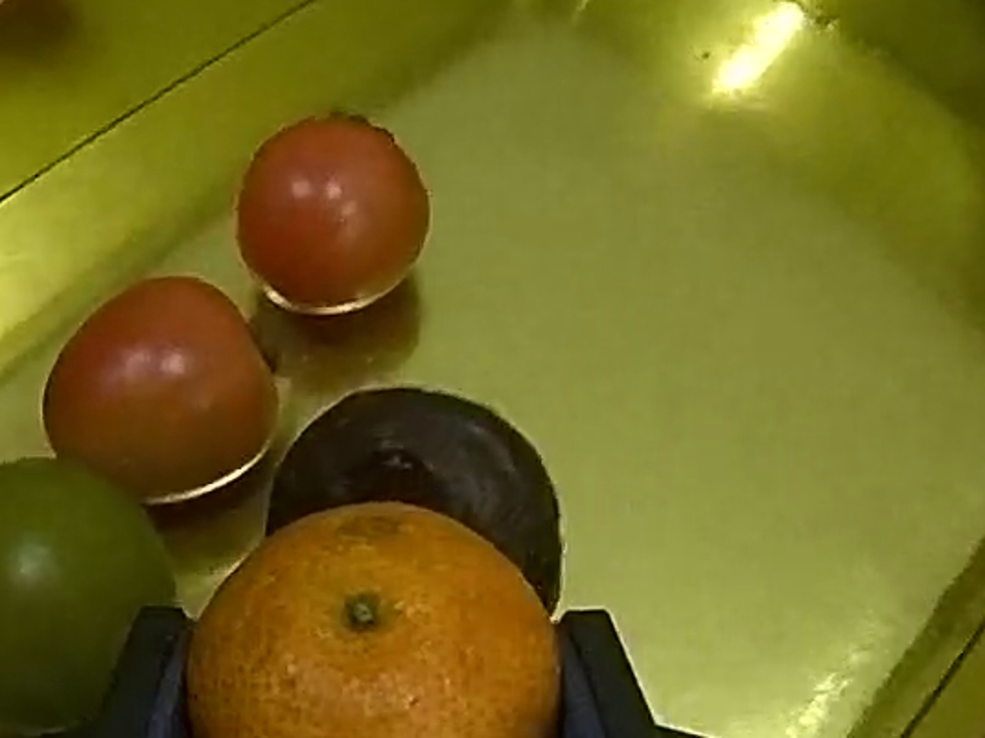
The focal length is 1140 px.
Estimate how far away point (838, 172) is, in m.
0.203
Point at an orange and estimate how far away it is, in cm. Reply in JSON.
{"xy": [378, 657], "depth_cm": 10.0}
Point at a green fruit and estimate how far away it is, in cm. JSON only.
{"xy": [30, 575], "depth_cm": 13.2}
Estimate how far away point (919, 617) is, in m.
0.156
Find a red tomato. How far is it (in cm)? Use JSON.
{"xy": [328, 192], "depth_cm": 17.0}
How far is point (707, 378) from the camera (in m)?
0.180
